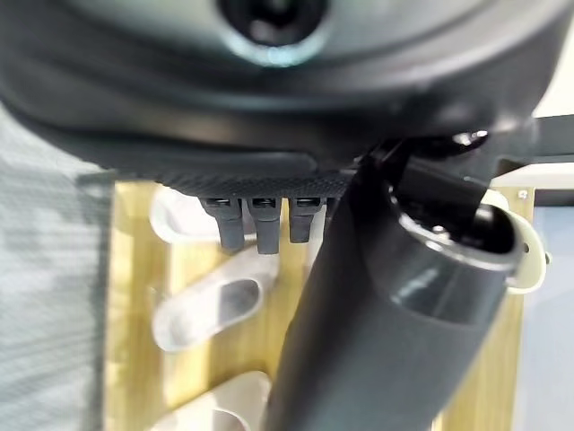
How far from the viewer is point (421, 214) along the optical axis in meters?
0.060

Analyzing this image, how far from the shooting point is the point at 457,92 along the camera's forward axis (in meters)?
0.047

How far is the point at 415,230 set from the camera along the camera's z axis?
4.9 centimetres

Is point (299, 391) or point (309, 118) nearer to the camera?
point (309, 118)

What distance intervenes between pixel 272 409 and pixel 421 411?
4.3 cm

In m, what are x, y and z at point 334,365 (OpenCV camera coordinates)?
(0.008, 0.031, 0.062)

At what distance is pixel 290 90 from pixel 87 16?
0.029 metres

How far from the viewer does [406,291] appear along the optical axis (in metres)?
0.051

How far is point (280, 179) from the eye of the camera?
0.092 metres

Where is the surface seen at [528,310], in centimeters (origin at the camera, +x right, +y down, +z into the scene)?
(32.7, 11.8, 38.9)

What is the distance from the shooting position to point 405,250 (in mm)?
50

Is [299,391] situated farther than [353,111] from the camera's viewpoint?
Yes

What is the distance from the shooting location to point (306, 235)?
164 millimetres

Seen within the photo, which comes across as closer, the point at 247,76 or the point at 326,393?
the point at 247,76

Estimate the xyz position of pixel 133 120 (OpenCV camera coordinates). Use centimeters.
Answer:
(-2.9, -1.9, 4.8)

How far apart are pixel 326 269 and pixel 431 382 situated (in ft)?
0.105

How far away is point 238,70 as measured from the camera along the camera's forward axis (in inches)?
1.70

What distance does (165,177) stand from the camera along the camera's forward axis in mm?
70

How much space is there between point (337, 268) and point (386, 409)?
0.112 feet

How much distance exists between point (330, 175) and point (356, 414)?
0.064 m
